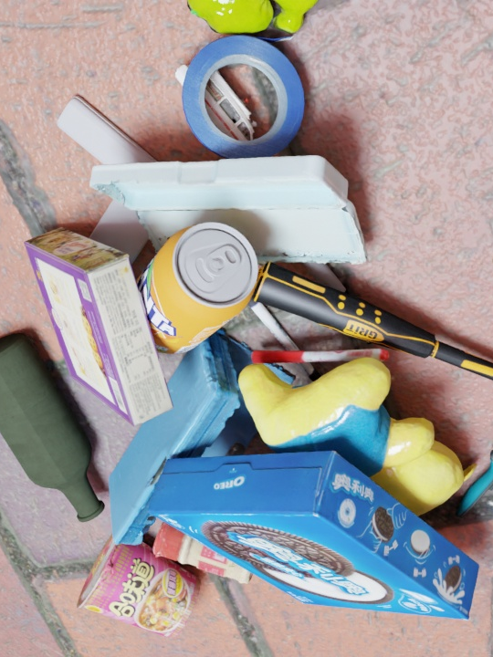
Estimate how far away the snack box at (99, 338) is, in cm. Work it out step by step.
Edges: (67, 229), (136, 425)
True span ≈ 18.1 cm
Apparent span = √((136 - 67)² + (425 - 229)²) = 208 px
Focal length ≈ 840 px
Distance from the camera = focal length · true span / apparent span = 840 · 18.1 / 208 = 73.1 cm
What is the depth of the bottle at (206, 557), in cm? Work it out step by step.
Edges: (155, 536), (248, 582)
True span ≈ 11.1 cm
Apparent span = √((248 - 155)² + (582 - 536)²) = 104 px
Distance from the camera = focal length · true span / apparent span = 840 · 11.1 / 104 = 89.7 cm
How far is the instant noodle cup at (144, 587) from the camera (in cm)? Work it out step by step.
Edges: (90, 570), (192, 604)
True span ≈ 11.7 cm
Apparent span = √((192 - 90)² + (604 - 570)²) = 108 px
Distance from the camera = focal length · true span / apparent span = 840 · 11.7 / 108 = 91.0 cm
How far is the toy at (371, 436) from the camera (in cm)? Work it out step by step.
Edges: (242, 368), (471, 472)
True span ≈ 21.8 cm
Apparent span = √((471 - 242)² + (472 - 368)²) = 252 px
Distance from the camera = focal length · true span / apparent span = 840 · 21.8 / 252 = 72.7 cm
